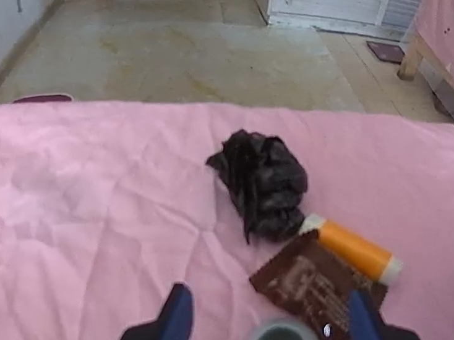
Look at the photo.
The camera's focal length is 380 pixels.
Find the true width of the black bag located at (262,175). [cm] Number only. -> 4.0
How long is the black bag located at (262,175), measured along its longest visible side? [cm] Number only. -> 6.4
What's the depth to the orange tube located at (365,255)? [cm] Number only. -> 18.8
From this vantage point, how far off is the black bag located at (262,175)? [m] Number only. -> 0.189
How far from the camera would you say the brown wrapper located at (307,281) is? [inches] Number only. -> 6.8
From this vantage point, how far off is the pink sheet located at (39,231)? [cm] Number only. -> 18.2
